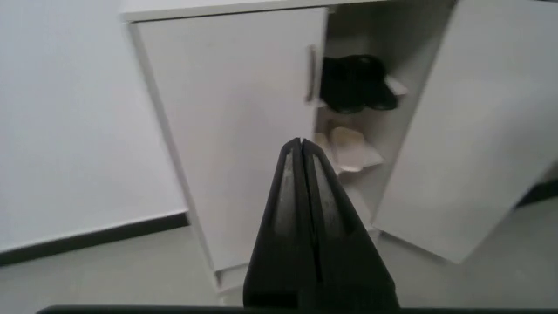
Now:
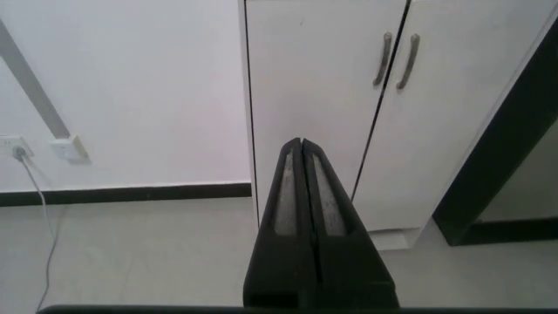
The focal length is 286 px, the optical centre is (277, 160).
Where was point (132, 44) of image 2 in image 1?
[16, 78]
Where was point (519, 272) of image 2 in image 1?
[476, 254]
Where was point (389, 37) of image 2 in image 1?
[314, 48]
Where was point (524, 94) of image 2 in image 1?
hidden
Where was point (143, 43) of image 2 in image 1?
[31, 75]
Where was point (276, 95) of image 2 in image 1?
[193, 127]
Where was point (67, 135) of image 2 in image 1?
out of view
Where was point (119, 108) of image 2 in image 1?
[20, 154]
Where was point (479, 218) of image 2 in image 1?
hidden
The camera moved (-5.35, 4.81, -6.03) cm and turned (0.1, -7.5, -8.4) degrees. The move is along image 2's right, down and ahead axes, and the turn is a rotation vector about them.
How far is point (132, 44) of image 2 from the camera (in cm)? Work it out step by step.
Same point in image 1: (16, 78)
Lens distortion: small
Corrected for the turn = (16, 78) rotated by (-0.1, 7.5, 8.4) degrees = (90, 55)
Parallax in x = 90 - 132 = -42 px
Pixels from centre = 90 - 277 = -187 px
Depth = (focal length * move right - pixels from centre * move ahead) / parallax = (286 * (-5.35) - (-187) * (-6.03)) / (-42) = (-1530.1 - 1127.61) / (-42) = -2657.71 / (-42) = 63.3 cm
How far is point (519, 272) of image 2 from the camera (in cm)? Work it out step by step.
Same point in image 1: (476, 254)
Lens distortion: small
Corrected for the turn = (476, 254) rotated by (-0.1, 7.5, 8.4) degrees = (519, 299)
Parallax in y = 299 - 272 = 27 px
Pixels from centre = 299 - 160 = 139 px
Depth = (focal length * move down - pixels from centre * move ahead) / parallax = (286 * 4.81 - 139 * (-6.03)) / 27 = (1375.66 - (-838.17)) / 27 = 2213.83 / 27 = 82.0 cm
